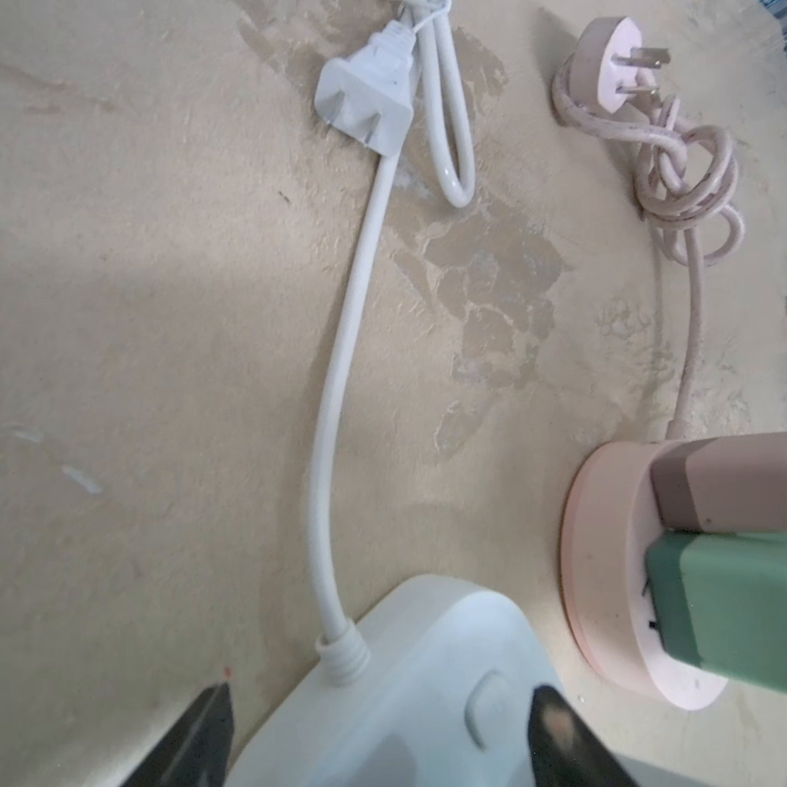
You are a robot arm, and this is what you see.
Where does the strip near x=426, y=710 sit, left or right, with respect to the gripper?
right

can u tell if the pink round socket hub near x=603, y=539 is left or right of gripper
right

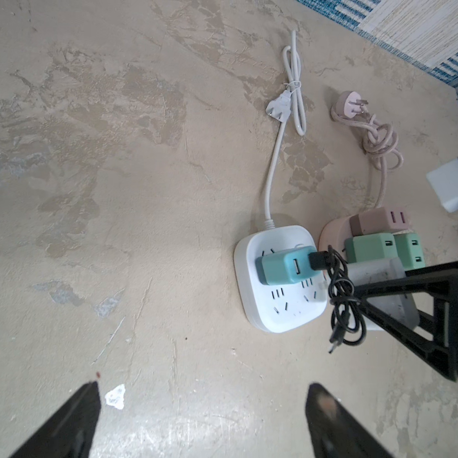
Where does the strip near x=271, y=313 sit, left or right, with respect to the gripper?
right

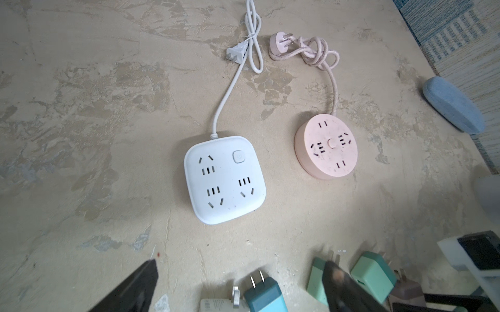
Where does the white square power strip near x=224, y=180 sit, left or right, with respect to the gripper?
left

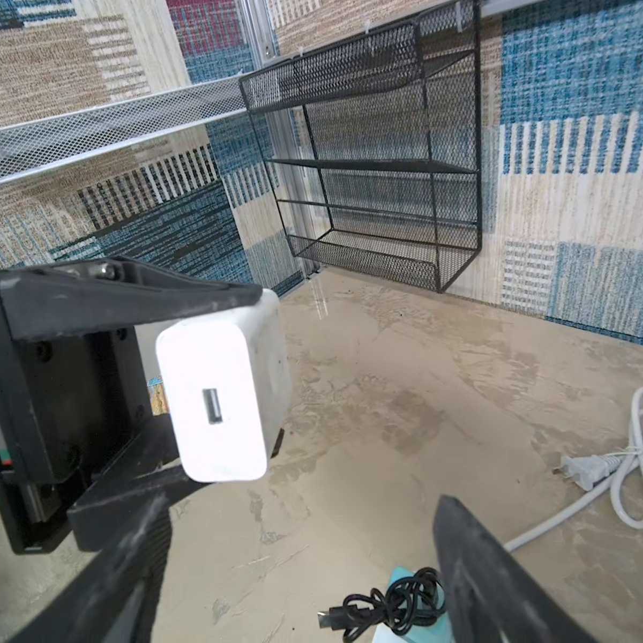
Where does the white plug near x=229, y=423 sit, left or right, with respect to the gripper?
left

